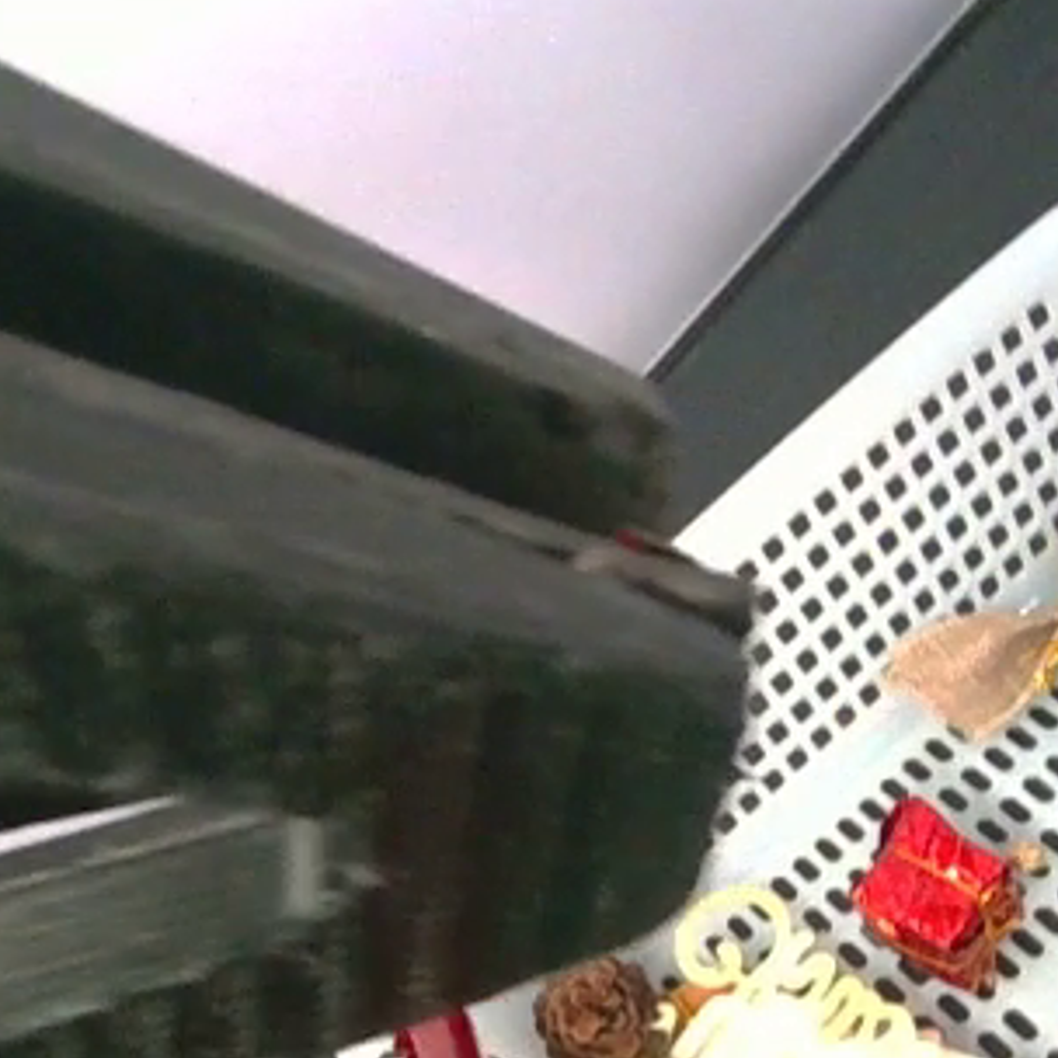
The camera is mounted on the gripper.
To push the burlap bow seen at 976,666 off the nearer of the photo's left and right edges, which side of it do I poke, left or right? Left
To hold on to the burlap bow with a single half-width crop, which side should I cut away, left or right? Left
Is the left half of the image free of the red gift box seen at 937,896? Yes
